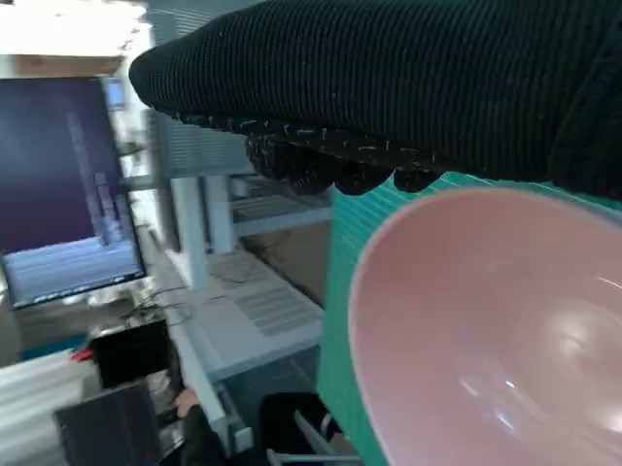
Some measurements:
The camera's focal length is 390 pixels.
Depth-wise, pixel 616,289 or pixel 496,384: which comes first? Pixel 616,289.
Depth-wise, pixel 552,384 or pixel 366,385: which comes first? Pixel 552,384.
Depth-wise, pixel 436,375 or pixel 380,196: which comes first? Pixel 436,375.
How far does pixel 380,196 sit from pixel 436,375? (Unit: cm) ~20.1 centimeters.
Find the distance between pixel 528,430 and the camera. (Unit: cm) ~19.1 centimeters.
